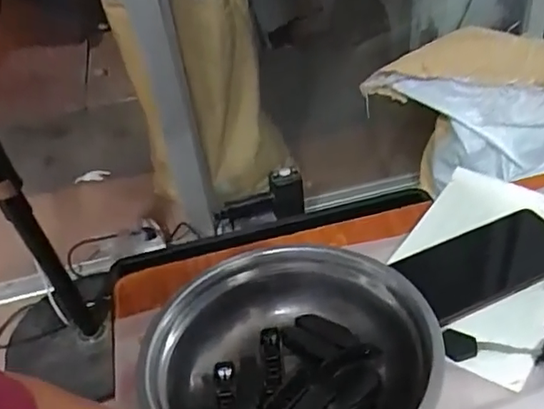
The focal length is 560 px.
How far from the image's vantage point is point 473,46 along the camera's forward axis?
108.3 centimetres

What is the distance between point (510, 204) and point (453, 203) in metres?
0.053

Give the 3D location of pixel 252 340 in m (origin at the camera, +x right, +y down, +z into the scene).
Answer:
(-0.016, 0.108, 0.438)

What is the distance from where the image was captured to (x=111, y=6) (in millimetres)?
1097

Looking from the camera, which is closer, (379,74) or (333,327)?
(333,327)

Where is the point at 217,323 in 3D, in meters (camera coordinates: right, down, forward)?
(-0.043, 0.095, 0.441)

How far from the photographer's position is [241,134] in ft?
4.685

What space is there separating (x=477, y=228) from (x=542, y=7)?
0.819 m

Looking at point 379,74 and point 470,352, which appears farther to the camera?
point 379,74

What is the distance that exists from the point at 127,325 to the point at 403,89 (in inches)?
32.01

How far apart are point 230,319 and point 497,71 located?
873 mm

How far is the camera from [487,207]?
519mm

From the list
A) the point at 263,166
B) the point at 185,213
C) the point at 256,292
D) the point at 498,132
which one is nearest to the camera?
the point at 256,292

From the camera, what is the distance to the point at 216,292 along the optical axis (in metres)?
0.442

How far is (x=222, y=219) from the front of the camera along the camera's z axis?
1230 mm

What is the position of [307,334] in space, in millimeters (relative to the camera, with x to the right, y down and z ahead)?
(28, 104, 438)

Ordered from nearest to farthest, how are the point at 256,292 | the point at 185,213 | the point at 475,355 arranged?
1. the point at 475,355
2. the point at 256,292
3. the point at 185,213

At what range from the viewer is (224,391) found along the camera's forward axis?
414 millimetres

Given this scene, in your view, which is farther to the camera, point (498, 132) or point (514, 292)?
point (498, 132)

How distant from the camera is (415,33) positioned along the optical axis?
4.309ft

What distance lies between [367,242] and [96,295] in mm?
883

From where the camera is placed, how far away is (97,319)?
1.230 m

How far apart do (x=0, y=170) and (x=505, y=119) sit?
86.5cm
